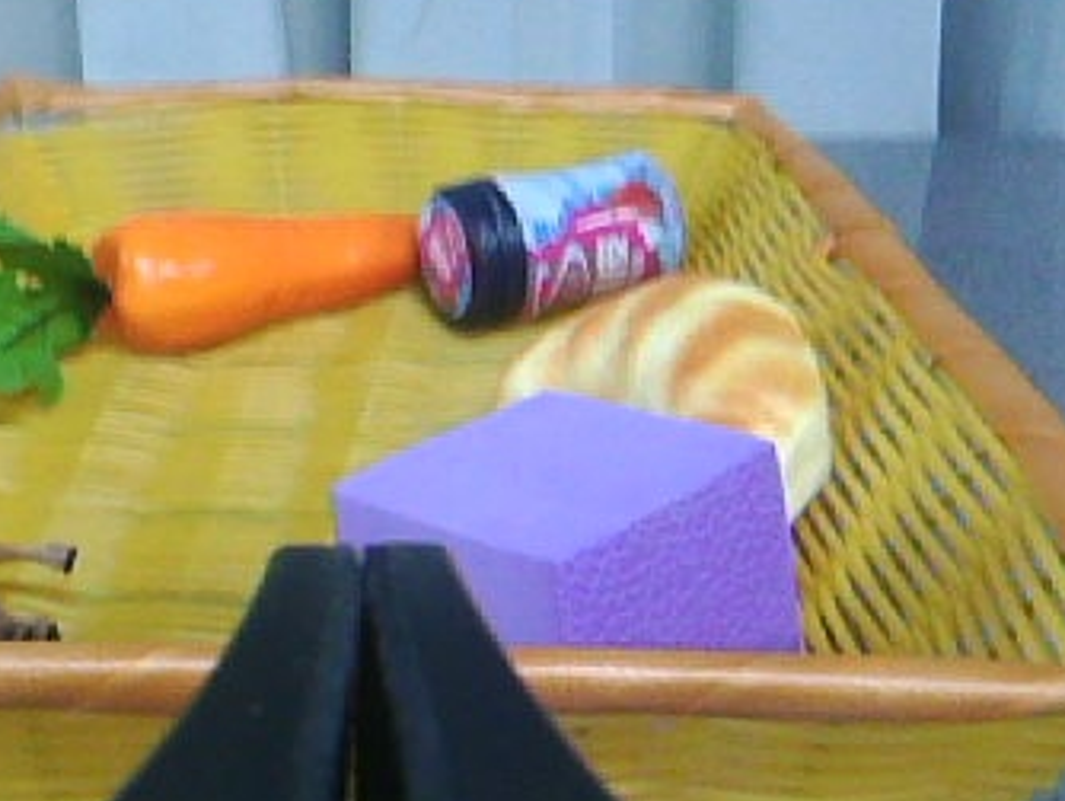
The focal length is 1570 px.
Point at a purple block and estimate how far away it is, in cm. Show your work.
Location: (594, 518)
Edge pixels: (338, 512), (785, 525)
Apparent span = √((785 − 338)² + (525 − 512)²) = 447 px
Physical span ≈ 7.8 cm
Depth = focal length × physical span / apparent span = 1570 × 7.8 / 447 = 27.4 cm
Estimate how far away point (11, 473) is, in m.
0.416
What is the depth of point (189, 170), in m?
0.565
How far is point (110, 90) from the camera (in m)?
0.576
